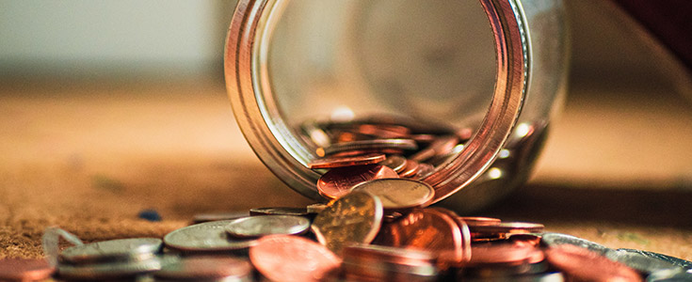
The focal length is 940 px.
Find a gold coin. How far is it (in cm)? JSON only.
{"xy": [348, 221], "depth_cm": 21.6}
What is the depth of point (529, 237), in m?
0.221
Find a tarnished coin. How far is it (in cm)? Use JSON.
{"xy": [113, 250], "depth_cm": 20.6}
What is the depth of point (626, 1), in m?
0.255
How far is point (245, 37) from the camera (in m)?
0.248
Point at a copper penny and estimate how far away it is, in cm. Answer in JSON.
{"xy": [429, 233], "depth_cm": 21.1}
